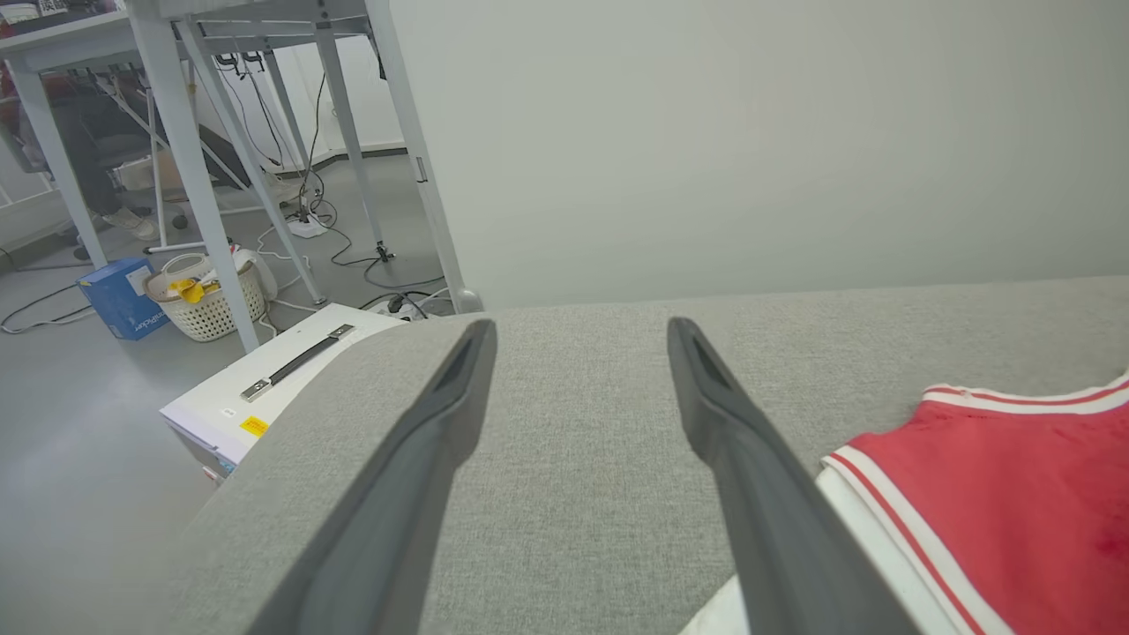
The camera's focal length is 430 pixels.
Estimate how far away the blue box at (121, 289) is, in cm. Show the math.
Actual size: about 19.2 cm
Edge pixels: (109, 264), (145, 335)
Size in pixels = sqrt((145 - 109)^2 + (335 - 264)^2) = 80 px
Distance from the camera = focal length * actual size / size in pixels = 430 * 19.2 / 80 = 103.2 cm
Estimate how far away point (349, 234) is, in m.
1.55
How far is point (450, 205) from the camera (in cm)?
57.1
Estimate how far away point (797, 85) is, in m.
0.44
